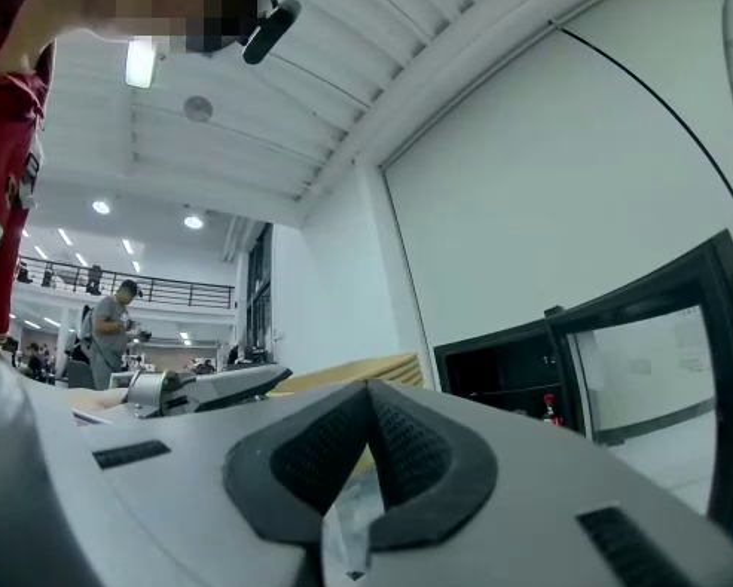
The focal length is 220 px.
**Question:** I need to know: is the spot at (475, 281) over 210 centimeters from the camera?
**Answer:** No.

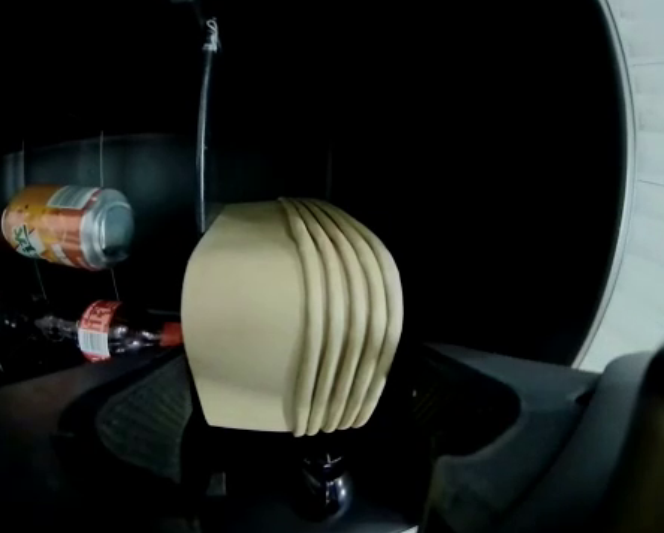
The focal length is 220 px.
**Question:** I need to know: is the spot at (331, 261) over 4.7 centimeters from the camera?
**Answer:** Yes.

